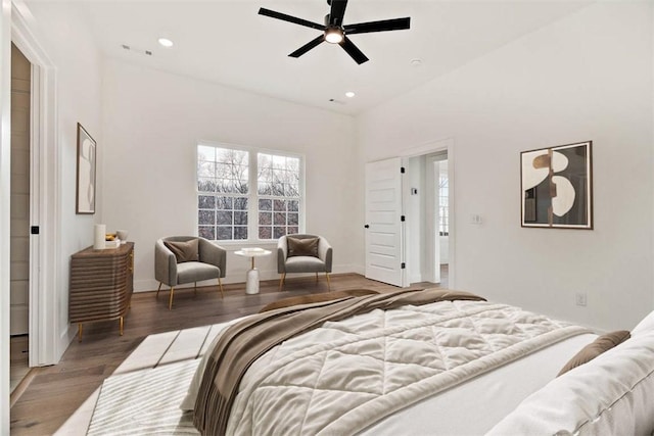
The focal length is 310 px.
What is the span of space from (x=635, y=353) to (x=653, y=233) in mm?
2716

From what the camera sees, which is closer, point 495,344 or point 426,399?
point 426,399

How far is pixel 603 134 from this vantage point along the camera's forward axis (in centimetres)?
278

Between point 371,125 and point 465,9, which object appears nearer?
point 465,9

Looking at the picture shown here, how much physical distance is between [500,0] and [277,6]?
2.05 m

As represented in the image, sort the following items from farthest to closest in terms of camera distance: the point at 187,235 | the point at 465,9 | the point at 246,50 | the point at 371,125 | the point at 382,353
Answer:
the point at 371,125
the point at 187,235
the point at 246,50
the point at 465,9
the point at 382,353

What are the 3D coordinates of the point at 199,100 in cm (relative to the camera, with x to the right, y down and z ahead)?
(-189, -174, 466)

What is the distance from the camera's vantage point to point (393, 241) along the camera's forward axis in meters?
4.99

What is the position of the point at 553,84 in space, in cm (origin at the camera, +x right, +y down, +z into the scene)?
(226, -134, 313)

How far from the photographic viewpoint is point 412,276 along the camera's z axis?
5.08m

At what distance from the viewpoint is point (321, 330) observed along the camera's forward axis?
1215 mm

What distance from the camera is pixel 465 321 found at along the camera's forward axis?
1.32 metres

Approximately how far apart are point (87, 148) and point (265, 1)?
2.26 metres

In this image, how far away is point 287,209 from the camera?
546 centimetres

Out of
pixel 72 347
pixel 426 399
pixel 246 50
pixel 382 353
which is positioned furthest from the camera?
pixel 246 50

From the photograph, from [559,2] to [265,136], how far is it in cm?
396

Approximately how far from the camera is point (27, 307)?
273 centimetres

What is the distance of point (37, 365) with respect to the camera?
2166mm

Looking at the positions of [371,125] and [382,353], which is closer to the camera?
[382,353]

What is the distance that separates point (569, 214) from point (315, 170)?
3.77m

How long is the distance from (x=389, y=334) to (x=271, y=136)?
461cm

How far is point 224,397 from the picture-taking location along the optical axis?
3.45ft

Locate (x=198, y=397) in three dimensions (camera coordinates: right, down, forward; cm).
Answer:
(-56, 78, 136)
